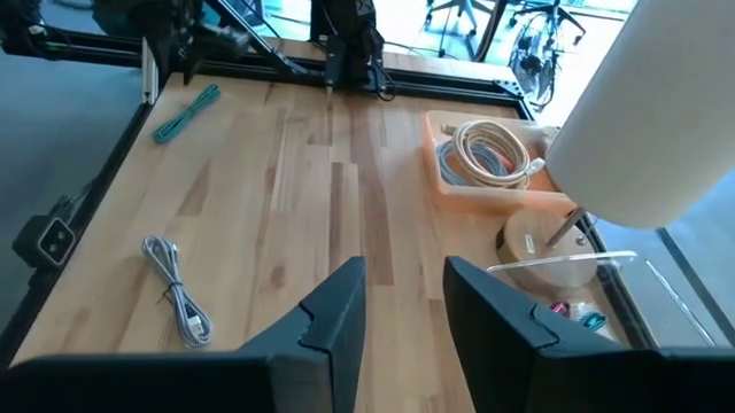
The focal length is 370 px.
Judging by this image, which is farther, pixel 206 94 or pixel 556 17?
pixel 556 17

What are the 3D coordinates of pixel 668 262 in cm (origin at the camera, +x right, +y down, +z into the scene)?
(144.1, 27.1, 179.8)

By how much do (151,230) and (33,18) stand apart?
51.4 centimetres

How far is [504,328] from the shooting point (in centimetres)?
6.7

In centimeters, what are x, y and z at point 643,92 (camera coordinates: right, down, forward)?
(23.4, -10.0, 32.0)

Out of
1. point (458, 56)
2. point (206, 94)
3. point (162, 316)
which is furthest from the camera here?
point (458, 56)

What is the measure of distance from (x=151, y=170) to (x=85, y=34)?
0.400 meters

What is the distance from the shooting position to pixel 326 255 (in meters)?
0.513

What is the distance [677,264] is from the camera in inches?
70.64

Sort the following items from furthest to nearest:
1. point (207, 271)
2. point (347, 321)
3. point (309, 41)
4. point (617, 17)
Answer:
1. point (617, 17)
2. point (309, 41)
3. point (207, 271)
4. point (347, 321)

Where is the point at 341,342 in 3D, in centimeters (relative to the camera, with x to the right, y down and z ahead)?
(-0.6, 2.5, 6.7)

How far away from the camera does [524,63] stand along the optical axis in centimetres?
214.7

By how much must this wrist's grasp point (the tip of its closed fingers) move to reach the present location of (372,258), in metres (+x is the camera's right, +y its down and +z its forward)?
(-0.013, 0.054, 0.412)

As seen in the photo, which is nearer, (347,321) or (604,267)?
(347,321)

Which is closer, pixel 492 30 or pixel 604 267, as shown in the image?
pixel 604 267

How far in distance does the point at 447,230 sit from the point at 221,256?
32.9 centimetres

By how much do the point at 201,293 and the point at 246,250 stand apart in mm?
77

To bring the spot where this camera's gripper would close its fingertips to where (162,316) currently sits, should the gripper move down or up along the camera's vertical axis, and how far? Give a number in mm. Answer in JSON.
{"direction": "down", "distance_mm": 107}

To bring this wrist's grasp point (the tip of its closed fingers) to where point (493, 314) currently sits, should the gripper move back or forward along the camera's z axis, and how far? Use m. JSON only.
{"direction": "back", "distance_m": 0.038}

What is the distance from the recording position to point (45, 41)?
68.4 centimetres

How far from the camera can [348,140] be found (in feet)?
2.224

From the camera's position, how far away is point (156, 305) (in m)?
0.431

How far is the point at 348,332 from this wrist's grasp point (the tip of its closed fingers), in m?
0.040

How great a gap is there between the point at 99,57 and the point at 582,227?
932 mm

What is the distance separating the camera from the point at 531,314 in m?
0.069

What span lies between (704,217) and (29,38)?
112.43 inches

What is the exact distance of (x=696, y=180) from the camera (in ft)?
1.120
